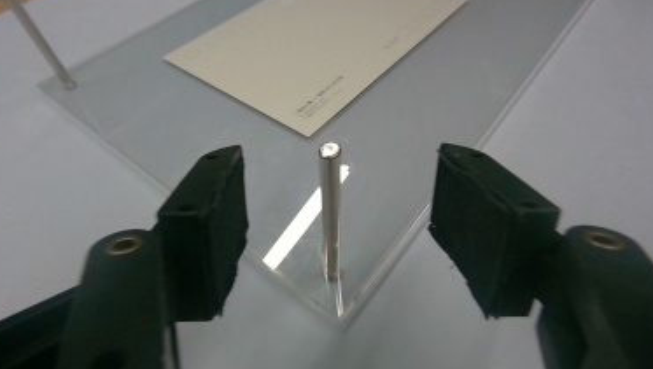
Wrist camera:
Input: distance from camera to the spot at x=494, y=249?
Output: Looks like 0.081 m.
Input: What's the camera depth reading for the spot at x=538, y=44?
Output: Roughly 0.262 m.
Input: how far away is the spot at x=154, y=109 from the camera in this shot
Output: Somewhere near 0.233 m.
